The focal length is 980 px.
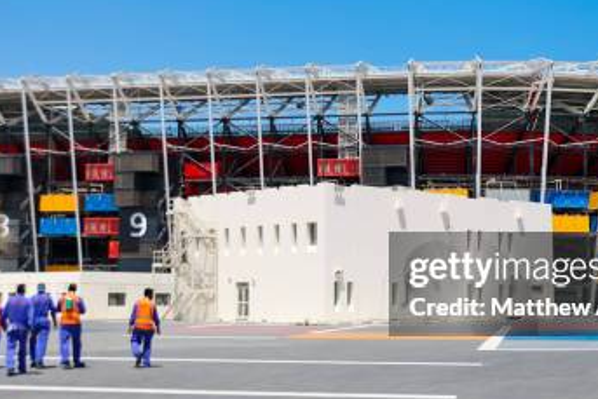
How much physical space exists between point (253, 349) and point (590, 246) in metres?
54.6

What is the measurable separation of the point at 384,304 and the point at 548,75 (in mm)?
29641

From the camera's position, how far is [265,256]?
49495mm

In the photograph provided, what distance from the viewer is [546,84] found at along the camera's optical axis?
73.2 metres

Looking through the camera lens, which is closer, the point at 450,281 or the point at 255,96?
the point at 450,281

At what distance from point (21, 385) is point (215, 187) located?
58246 millimetres

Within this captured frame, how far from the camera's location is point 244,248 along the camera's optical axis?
51.3 meters

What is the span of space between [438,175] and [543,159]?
826 centimetres

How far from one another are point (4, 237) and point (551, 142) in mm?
42590

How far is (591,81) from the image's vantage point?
73.4m

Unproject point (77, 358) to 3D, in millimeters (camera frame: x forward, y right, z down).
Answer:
(22011, -4926, 3526)

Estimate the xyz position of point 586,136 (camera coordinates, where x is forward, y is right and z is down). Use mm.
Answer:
(79393, 23186, -5064)

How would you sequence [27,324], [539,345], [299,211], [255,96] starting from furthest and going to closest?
1. [255,96]
2. [299,211]
3. [539,345]
4. [27,324]

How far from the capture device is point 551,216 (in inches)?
2801

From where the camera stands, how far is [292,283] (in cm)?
4742

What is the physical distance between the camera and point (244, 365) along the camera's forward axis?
22.8 m

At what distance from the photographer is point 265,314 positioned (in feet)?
161

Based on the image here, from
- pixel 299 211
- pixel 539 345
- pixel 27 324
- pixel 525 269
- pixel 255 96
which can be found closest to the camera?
pixel 27 324

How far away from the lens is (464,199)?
5578 cm

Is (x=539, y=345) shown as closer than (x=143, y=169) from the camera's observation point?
Yes

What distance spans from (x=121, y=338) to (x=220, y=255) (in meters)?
18.5

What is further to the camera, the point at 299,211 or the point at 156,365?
the point at 299,211

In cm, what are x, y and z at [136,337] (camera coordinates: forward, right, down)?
(2183, -358, 304)
